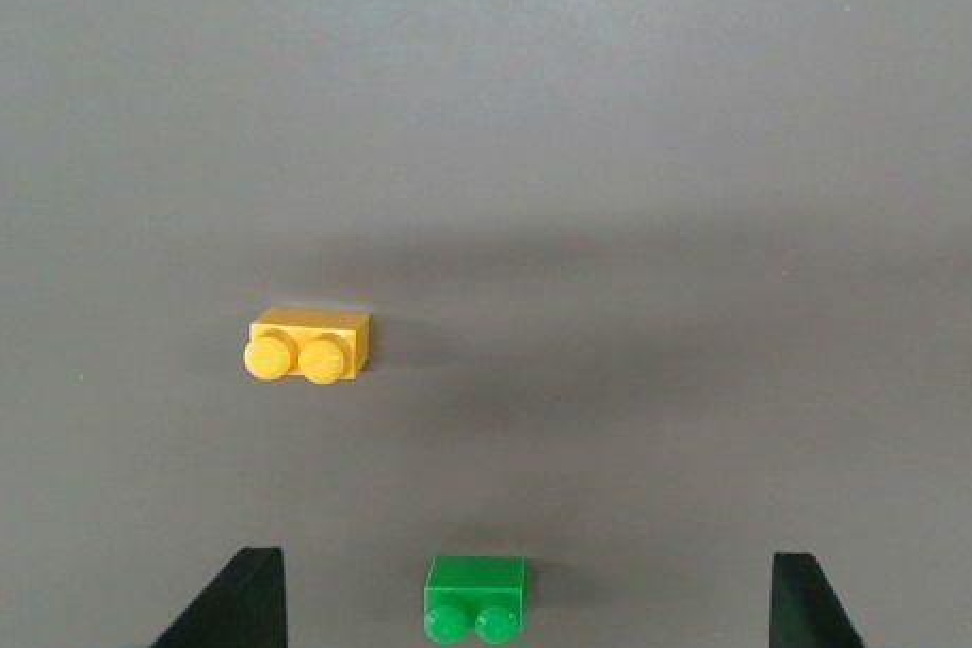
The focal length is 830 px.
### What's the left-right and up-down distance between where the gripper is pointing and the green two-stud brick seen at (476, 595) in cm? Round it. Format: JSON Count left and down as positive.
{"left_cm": 6, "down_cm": 18}

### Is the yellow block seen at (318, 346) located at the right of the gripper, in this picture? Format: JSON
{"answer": false}

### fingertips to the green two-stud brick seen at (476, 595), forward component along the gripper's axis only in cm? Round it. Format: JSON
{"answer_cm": 35}

